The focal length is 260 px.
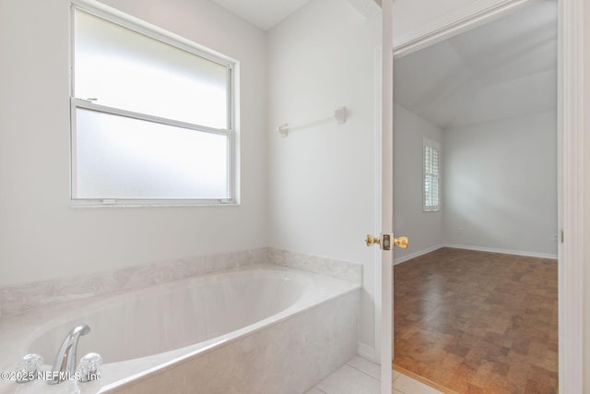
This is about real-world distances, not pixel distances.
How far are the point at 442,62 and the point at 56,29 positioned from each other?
3.69 meters

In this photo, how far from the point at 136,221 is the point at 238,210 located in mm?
798

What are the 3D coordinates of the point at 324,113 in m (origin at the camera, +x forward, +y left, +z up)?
(2.06, -0.23, 0.65)

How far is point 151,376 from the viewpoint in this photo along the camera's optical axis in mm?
940

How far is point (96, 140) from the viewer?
1687mm

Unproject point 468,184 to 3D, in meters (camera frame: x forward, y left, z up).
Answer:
(5.58, -3.71, 0.28)

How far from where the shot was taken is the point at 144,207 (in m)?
1.82

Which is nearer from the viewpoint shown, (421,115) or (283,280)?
(283,280)

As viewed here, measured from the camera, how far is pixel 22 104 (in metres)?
1.39

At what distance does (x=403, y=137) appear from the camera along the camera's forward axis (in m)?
4.54

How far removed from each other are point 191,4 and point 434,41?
70.6 inches

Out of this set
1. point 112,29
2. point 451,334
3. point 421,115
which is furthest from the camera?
point 421,115

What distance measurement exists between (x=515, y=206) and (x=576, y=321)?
4979 millimetres

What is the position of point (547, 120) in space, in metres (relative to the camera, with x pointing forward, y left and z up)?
(4.73, -4.56, 1.38)

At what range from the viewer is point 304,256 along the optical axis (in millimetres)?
2205

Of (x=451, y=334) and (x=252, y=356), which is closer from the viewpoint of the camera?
(x=252, y=356)

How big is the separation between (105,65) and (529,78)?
5125mm

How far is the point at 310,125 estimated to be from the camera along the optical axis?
216cm

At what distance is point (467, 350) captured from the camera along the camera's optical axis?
187 centimetres

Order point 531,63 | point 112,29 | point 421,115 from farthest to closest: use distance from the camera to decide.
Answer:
1. point 421,115
2. point 531,63
3. point 112,29

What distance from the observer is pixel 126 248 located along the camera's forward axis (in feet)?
5.69

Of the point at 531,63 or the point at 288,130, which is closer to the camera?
the point at 288,130

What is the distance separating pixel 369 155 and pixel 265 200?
1.15 meters
